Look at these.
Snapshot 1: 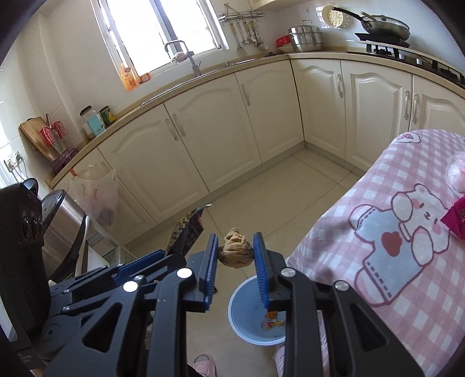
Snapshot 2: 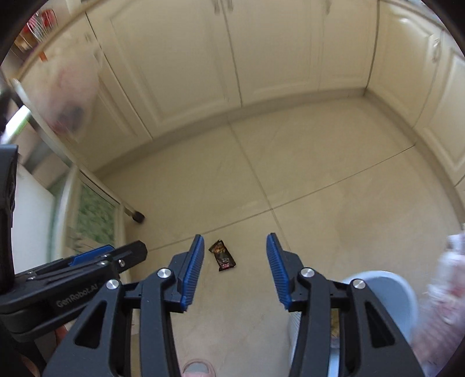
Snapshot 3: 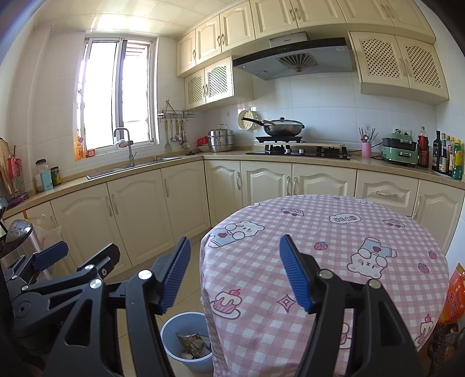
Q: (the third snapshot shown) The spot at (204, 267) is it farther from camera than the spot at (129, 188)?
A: no
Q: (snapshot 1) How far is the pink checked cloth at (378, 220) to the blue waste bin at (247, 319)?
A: 0.641 m
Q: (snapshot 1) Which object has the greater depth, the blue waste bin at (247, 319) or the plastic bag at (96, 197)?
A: the plastic bag
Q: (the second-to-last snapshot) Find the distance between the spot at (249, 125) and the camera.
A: 0.764 m
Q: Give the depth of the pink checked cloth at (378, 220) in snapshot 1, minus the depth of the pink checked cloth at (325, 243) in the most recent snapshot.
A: -0.210 m
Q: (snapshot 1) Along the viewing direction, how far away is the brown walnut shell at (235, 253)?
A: 0.110 m
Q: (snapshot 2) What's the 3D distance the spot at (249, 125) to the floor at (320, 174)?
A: 0.380 m
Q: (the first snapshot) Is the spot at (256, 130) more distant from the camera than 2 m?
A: no
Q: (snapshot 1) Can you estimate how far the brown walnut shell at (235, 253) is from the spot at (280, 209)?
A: 0.964 m
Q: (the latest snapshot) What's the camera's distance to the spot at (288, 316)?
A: 0.173 m
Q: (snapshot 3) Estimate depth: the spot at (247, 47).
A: 1.163 m
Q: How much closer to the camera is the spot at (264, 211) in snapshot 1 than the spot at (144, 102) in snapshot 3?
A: 0.581 m
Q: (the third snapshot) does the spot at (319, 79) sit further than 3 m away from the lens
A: no
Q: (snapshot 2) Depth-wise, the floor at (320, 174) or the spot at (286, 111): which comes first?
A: the floor at (320, 174)
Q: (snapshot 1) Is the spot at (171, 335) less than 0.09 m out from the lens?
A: yes
